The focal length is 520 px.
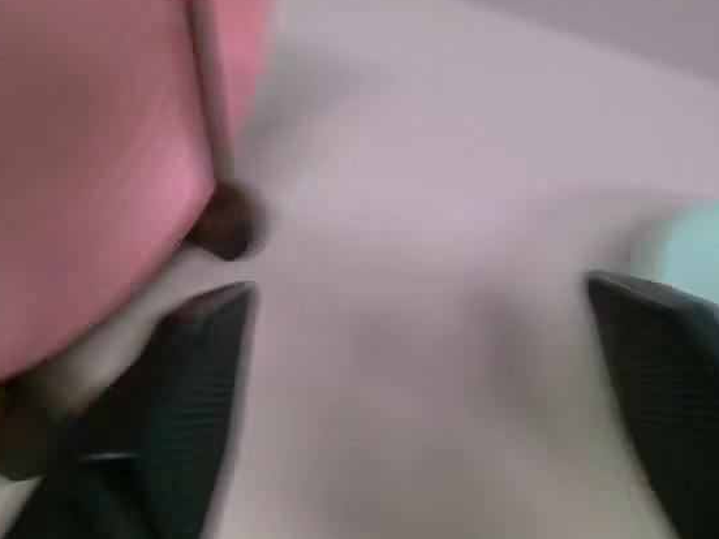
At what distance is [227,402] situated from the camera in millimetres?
81

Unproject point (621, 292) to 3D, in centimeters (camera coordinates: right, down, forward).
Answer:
(4.5, 0.4, 8.7)

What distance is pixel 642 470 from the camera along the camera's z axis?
0.078 meters

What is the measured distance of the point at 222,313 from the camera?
0.081m

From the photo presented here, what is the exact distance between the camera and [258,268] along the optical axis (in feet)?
0.644

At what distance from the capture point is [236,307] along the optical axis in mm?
89

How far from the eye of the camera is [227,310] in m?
0.084

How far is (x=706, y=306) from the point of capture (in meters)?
0.072

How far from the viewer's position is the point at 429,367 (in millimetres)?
169

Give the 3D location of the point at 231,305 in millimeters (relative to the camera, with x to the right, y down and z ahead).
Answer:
(-21, 6, 86)

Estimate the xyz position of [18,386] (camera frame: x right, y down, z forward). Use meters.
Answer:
(-0.096, 0.033, 0.146)

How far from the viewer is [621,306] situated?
0.283 ft
